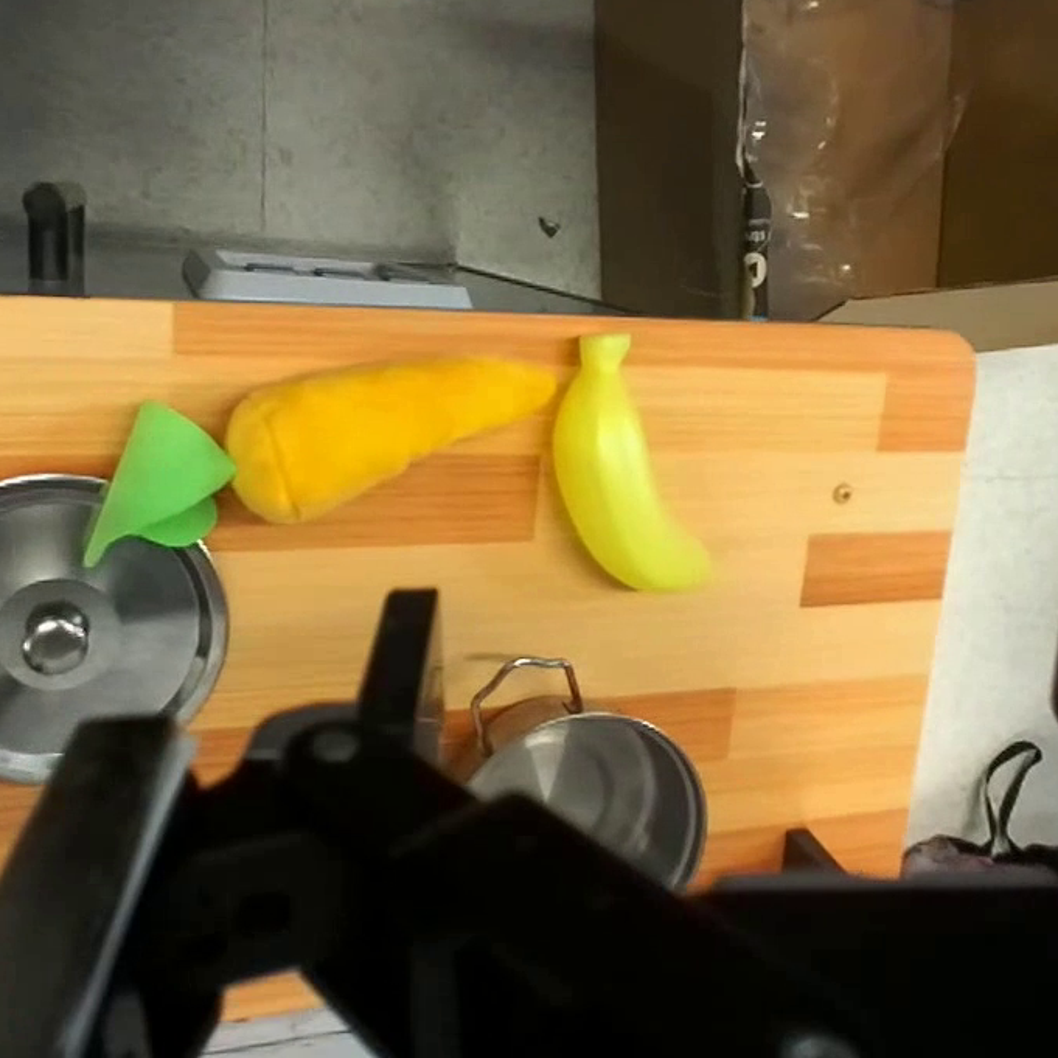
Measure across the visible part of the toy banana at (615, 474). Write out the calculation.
True size ≈ 7.6 cm
Endpoints: (579, 372), (658, 590)
Size in the image = √((658 - 579)² + (590 - 372)²) = 232 px
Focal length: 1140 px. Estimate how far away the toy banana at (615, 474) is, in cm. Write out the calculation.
Depth = focal length × true size / size in the image = 1140 × 7.6 / 232 = 37.3 cm
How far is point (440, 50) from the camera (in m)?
0.904
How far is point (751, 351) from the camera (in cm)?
38.4
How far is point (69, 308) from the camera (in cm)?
31.8
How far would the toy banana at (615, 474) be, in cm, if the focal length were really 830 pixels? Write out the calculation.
Depth = focal length × true size / size in the image = 830 × 7.6 / 232 = 27.2 cm
